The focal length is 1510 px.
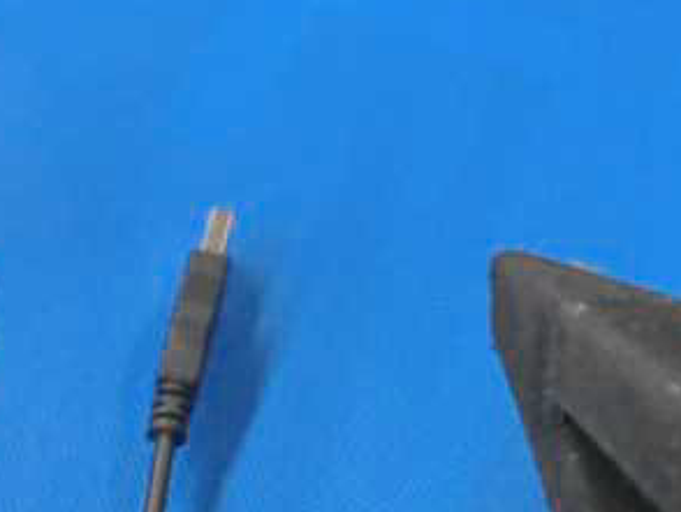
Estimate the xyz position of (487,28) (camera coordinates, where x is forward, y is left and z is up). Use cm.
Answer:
(33.0, -3.2, 5.0)

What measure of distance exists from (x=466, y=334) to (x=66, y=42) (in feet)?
0.353

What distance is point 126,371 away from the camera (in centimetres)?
26.6

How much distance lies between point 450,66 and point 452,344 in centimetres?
7.2

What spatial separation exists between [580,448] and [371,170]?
172 mm

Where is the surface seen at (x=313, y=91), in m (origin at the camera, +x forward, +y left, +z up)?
(0.313, 0.006, 0.034)

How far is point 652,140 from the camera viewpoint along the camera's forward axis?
313 mm

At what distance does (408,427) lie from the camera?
0.869 feet

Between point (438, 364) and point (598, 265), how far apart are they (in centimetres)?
4.0

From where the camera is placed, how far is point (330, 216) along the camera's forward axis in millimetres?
293

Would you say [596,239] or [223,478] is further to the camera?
[596,239]

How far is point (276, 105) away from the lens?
31.0 centimetres

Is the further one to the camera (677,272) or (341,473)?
(677,272)

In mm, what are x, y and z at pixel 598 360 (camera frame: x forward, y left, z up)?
(118, -20, -8)

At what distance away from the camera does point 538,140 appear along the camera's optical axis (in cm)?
31.0

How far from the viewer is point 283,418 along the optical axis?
0.263 meters

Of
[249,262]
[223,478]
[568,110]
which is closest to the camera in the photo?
[223,478]

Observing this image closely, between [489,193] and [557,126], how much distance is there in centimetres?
2.5

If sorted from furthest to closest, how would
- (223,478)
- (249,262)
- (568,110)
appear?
(568,110) → (249,262) → (223,478)

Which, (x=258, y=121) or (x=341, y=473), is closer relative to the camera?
(x=341, y=473)

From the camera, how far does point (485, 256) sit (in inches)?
11.43

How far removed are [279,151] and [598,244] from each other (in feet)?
0.214

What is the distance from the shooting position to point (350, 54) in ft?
1.054
